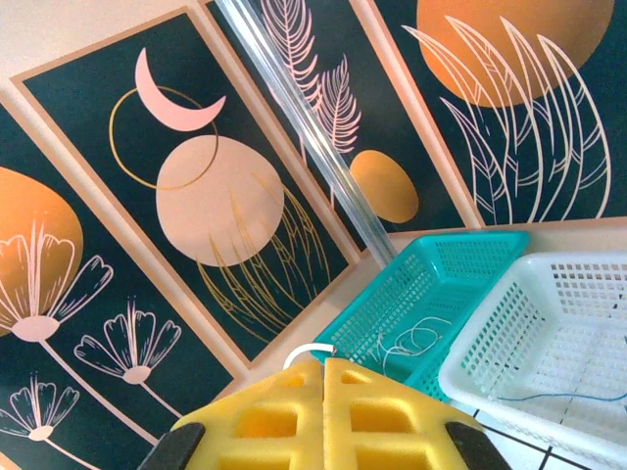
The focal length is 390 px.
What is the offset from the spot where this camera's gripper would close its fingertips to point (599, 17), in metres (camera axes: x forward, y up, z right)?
(0.314, 0.270, 0.301)

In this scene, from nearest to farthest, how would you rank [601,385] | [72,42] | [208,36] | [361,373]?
[361,373] < [601,385] < [72,42] < [208,36]

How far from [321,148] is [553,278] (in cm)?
50.4

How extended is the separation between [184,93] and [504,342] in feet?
2.209

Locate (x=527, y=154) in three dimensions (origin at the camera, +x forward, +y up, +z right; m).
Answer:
(0.554, 0.122, 0.309)

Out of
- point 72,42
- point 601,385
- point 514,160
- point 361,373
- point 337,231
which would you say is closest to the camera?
point 361,373

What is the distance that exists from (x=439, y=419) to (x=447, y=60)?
0.588 metres

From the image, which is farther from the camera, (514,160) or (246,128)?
(246,128)

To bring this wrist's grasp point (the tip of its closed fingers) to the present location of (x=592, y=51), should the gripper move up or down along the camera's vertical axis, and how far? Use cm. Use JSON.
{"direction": "up", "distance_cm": 24.4}

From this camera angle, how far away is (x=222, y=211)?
0.747m

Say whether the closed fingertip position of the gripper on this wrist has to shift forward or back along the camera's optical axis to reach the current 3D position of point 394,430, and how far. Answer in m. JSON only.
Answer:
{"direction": "back", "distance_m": 0.020}

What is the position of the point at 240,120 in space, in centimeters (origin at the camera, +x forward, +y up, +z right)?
(76.9, 23.5, -14.5)

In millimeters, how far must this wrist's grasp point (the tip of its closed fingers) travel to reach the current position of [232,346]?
694

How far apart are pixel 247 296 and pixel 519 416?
0.517 m

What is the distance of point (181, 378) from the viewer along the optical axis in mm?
695

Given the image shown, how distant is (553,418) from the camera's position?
0.458 meters

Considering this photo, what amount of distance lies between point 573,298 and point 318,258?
47.7cm

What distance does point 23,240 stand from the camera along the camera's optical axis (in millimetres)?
579

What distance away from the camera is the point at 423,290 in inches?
31.46

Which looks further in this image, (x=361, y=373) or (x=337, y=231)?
(x=337, y=231)

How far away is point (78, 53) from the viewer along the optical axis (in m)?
0.624

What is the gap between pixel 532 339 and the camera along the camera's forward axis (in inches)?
21.65

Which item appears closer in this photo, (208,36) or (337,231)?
(208,36)

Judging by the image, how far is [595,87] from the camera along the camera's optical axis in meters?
0.448

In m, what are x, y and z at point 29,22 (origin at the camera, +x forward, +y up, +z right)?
(0.590, 0.334, -0.435)

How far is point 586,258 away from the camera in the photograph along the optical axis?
0.506 meters

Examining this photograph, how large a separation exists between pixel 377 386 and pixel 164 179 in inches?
27.13
